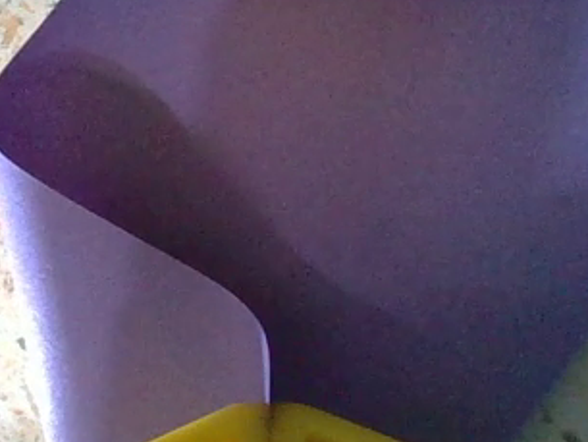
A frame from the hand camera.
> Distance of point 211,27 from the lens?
11.0 centimeters
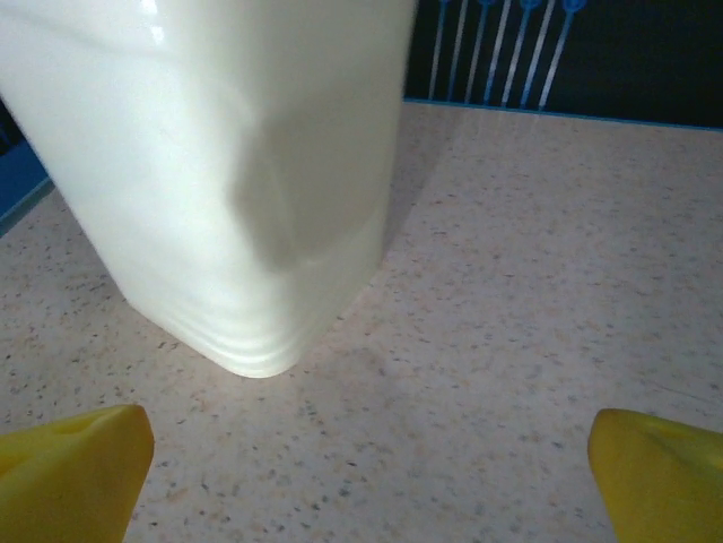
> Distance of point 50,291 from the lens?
24.6 centimeters
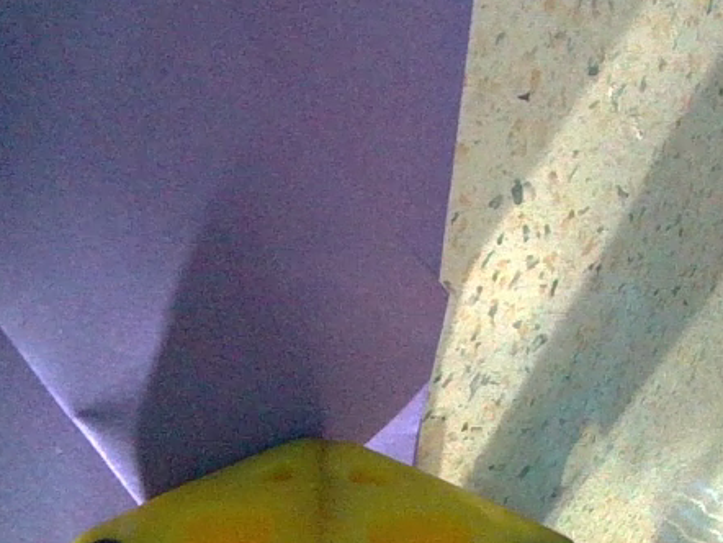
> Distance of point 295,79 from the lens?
6.4 centimeters
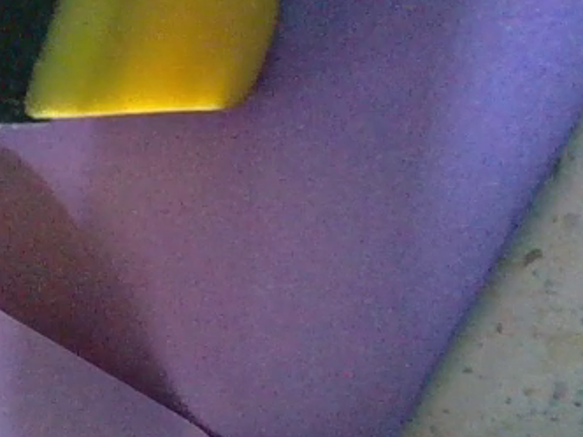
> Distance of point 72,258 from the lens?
10.6 centimeters
